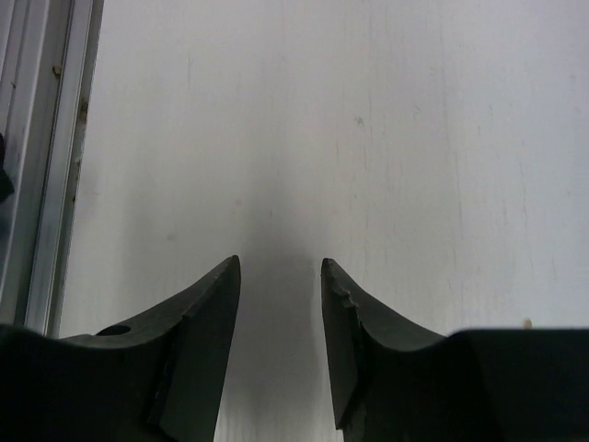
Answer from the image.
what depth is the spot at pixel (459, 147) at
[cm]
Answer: I'd say 17.2 centimetres.
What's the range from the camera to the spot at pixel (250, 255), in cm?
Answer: Close to 16.3 centimetres.
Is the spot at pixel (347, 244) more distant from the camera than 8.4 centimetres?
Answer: yes
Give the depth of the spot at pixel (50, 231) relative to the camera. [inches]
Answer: I'd say 6.7 inches.
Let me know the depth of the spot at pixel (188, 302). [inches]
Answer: Estimated at 3.7 inches.
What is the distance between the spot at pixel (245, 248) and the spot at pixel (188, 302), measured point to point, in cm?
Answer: Around 7.0 centimetres, point to point.
